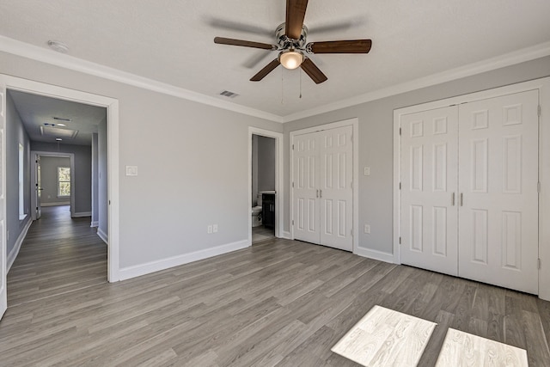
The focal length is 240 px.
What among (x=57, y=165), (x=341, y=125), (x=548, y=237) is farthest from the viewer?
(x=57, y=165)

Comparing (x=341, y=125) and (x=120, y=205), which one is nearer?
(x=120, y=205)

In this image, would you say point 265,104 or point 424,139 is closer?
point 424,139

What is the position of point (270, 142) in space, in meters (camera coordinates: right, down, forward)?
(-0.13, -1.11, 6.54)

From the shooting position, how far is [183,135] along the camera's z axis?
139 inches

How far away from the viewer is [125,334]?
1.90m

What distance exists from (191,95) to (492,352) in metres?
4.14

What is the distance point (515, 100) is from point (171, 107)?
4078 mm

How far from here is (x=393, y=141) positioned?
11.4 feet

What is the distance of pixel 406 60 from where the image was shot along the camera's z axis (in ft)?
8.71

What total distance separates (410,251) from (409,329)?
159 cm

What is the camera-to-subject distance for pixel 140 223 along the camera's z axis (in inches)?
123

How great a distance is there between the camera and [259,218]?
20.9ft

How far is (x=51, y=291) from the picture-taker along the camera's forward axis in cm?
262

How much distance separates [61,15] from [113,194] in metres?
1.77

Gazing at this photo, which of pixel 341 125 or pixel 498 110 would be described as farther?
pixel 341 125

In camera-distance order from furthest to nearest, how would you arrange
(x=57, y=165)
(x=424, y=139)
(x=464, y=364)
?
(x=57, y=165)
(x=424, y=139)
(x=464, y=364)

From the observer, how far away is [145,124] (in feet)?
10.4

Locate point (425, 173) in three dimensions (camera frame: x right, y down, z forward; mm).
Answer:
(1972, -135, 3188)

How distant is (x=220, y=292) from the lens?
8.53 feet

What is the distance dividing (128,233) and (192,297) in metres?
1.24

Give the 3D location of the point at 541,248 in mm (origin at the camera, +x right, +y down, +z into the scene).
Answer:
(2687, 658, 2455)

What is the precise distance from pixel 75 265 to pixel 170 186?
1.80m
